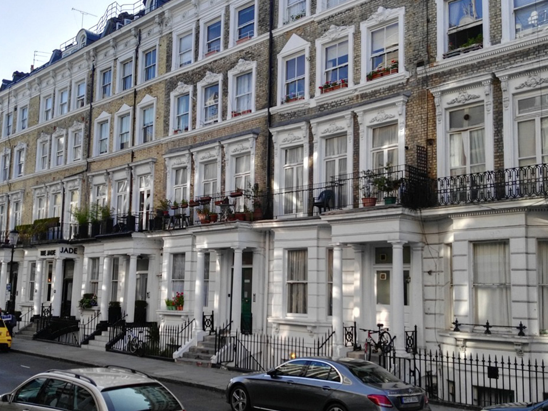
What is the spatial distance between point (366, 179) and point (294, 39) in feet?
22.5

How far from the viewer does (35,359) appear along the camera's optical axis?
76.5 ft

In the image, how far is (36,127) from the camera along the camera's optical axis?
125 feet

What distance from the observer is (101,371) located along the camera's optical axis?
9.50m

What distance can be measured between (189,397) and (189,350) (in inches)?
268

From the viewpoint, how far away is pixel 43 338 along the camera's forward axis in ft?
99.6

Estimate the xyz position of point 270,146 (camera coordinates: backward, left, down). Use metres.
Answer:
(-23.49, 0.13, -2.26)

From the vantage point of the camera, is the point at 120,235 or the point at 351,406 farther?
the point at 120,235

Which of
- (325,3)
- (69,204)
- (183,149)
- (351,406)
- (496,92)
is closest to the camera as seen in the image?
(351,406)

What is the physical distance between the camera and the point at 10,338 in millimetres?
25826

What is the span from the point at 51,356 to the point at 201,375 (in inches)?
310

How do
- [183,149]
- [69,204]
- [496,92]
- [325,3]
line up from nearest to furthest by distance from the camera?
[496,92] → [325,3] → [183,149] → [69,204]

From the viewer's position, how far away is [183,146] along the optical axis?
26.9 metres

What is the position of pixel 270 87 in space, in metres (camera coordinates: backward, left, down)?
(-23.90, 0.14, -4.60)

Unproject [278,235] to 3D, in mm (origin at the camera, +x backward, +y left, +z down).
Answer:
(-22207, -169, 1085)

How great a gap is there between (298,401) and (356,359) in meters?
1.50

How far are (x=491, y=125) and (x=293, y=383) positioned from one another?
9555mm

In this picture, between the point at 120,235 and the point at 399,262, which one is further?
the point at 120,235

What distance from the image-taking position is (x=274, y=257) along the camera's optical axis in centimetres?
2237

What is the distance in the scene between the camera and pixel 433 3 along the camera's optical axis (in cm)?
1922

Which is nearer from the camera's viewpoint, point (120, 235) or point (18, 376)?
point (18, 376)

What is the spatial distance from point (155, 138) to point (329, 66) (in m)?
10.4

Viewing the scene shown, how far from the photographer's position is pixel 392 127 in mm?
19974
